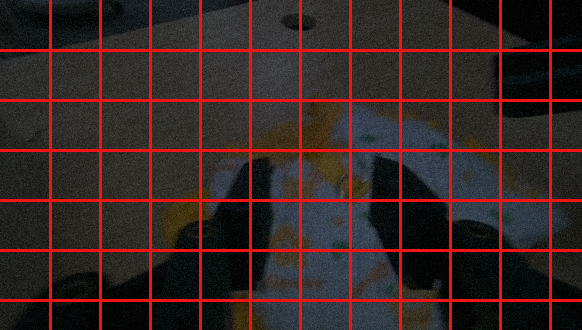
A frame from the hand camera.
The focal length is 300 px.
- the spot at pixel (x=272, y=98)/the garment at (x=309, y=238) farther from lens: the spot at pixel (x=272, y=98)
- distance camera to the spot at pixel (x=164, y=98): 299mm
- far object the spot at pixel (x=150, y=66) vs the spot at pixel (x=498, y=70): the spot at pixel (x=150, y=66)
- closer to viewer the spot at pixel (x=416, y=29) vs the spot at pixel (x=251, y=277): the spot at pixel (x=251, y=277)
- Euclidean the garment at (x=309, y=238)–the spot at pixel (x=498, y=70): 161mm
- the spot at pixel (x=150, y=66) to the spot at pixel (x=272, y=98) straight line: 145mm
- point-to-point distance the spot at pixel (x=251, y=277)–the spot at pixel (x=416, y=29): 445mm
